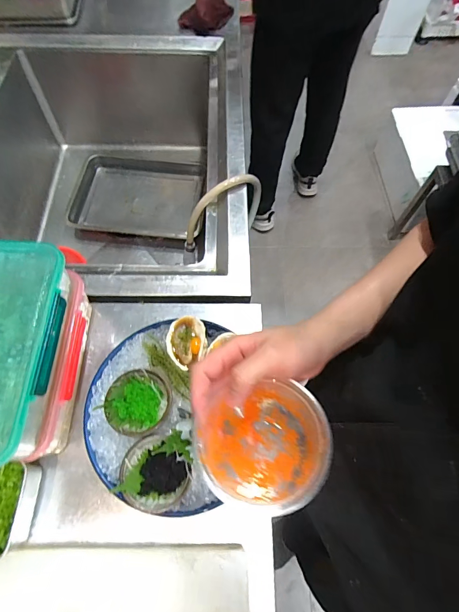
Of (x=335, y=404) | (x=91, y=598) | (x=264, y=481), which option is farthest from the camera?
(x=91, y=598)

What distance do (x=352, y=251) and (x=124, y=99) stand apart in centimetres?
110.9

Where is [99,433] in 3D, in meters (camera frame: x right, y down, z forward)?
(-0.163, 0.160, 0.434)

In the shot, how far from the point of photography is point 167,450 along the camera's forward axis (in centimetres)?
39.8

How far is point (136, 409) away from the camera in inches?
16.01

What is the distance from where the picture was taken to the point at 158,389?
43.6 cm

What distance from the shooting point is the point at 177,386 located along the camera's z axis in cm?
43.7

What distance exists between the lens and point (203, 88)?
3.222 ft

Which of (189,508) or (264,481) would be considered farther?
(189,508)

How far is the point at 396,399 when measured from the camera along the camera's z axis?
0.278 m

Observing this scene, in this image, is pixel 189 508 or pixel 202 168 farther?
pixel 202 168

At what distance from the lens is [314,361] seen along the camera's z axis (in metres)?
0.308

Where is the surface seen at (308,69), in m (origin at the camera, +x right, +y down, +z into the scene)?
(0.259, -0.776, 1.136)

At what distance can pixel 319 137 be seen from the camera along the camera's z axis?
148.0 cm

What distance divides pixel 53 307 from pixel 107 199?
0.711 metres

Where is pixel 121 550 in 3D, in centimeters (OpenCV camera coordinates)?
(-13.3, 30.0, 42.4)

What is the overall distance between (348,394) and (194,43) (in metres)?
0.950

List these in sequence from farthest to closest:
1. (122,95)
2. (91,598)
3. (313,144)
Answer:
(313,144) > (122,95) > (91,598)

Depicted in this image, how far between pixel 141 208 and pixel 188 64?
39.2cm

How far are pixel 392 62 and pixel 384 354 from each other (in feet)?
8.322

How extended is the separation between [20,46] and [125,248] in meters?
0.536

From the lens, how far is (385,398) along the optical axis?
0.946 ft

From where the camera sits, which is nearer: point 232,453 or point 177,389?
point 232,453
